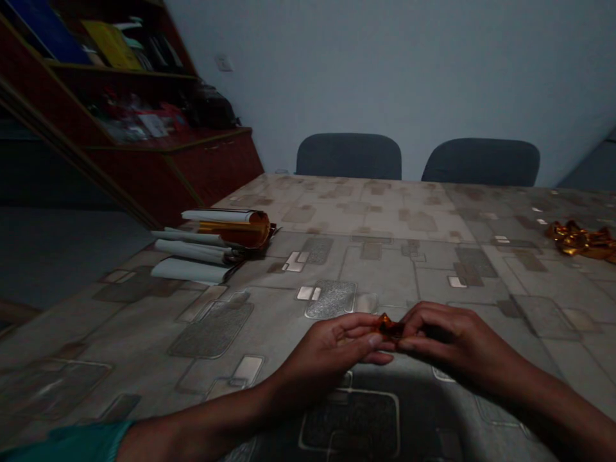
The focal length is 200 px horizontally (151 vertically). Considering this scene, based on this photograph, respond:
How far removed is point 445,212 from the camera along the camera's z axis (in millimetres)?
455

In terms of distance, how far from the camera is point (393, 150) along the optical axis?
2.190 feet

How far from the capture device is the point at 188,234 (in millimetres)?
367

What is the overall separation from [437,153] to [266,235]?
694 mm

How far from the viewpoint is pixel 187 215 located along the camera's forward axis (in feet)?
1.473

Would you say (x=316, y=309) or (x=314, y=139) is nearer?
(x=316, y=309)

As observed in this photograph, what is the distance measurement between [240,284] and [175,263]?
13.4 cm

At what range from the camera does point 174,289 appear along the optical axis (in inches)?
14.72

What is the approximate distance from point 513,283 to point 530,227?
247 millimetres

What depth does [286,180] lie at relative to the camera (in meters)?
0.740

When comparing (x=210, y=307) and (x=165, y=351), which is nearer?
(x=165, y=351)

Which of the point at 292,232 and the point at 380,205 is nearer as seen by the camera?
the point at 292,232

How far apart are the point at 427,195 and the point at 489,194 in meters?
0.213

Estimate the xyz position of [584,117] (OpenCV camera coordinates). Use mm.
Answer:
(1903, -1073, 935)

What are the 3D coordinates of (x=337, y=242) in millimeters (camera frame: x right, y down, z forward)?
(61, 31, 414)

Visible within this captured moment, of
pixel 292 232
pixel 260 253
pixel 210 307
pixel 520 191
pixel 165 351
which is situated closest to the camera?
pixel 165 351

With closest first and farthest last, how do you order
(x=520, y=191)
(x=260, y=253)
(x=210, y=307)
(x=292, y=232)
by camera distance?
(x=210, y=307) < (x=260, y=253) < (x=292, y=232) < (x=520, y=191)

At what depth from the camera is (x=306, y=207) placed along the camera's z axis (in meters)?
0.553

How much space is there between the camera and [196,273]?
39.2cm

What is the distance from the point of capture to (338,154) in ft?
2.352

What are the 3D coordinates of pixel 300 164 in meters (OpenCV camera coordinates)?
(-0.022, -0.333, 0.795)

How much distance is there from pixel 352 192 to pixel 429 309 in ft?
1.629

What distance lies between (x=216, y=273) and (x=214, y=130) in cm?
176.2
